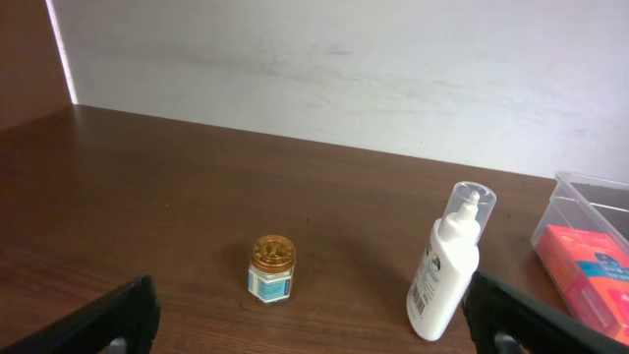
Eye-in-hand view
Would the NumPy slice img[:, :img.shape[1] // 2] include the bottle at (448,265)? no
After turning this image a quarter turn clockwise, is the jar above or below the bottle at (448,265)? above
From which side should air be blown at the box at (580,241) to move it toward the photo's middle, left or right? right
